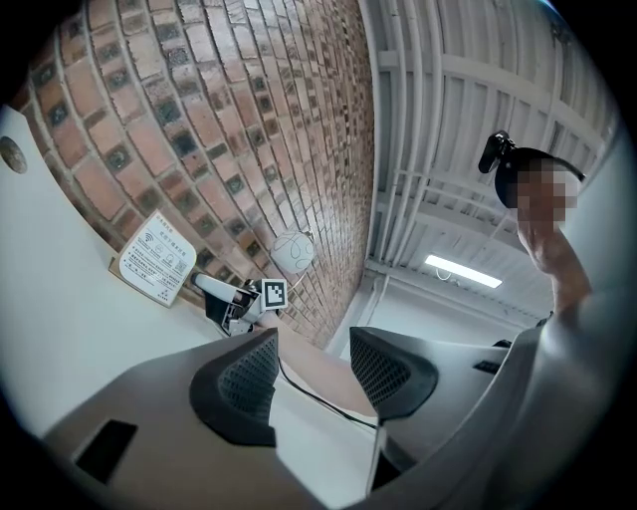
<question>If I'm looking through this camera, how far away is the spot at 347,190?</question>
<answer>3.1 ft</answer>
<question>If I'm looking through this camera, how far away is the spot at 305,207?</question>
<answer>2.0 ft</answer>
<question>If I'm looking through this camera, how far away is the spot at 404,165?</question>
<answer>4.2 ft</answer>
